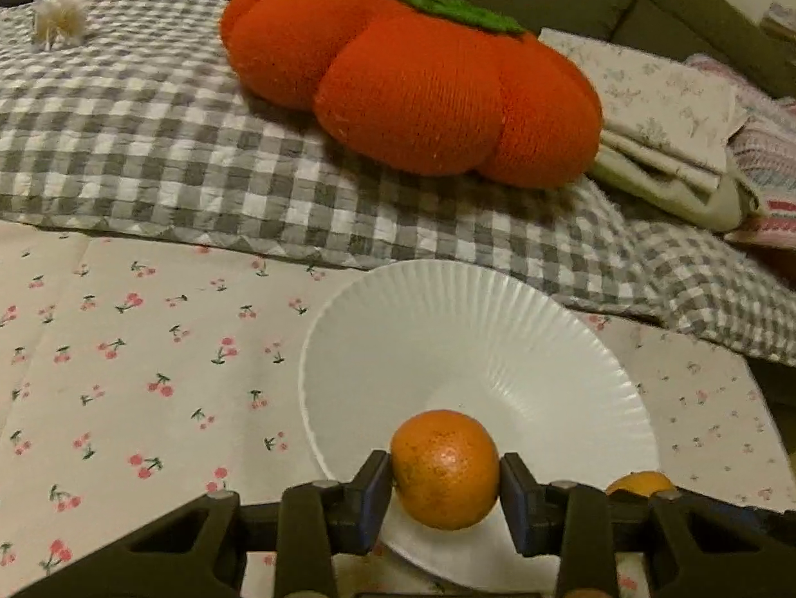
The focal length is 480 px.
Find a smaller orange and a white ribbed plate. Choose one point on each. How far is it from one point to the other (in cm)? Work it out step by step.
Smaller orange: at (443, 452), depth ≈ 14.6 cm
White ribbed plate: at (418, 336), depth ≈ 29.0 cm
Difference across the image ≈ 4.3 cm
Depth difference = 29.0 - 14.6 = 14.4 cm
Distance = sqrt(difference across the image^2 + depth difference^2) = sqrt(4.3^2 + 14.4^2) = 15.0 cm
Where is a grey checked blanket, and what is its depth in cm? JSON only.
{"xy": [136, 133], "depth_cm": 25.8}
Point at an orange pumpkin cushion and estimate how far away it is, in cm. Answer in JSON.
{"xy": [421, 92], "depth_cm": 27.6}
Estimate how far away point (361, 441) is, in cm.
22.4
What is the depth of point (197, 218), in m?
0.28
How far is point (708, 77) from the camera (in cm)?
53.5
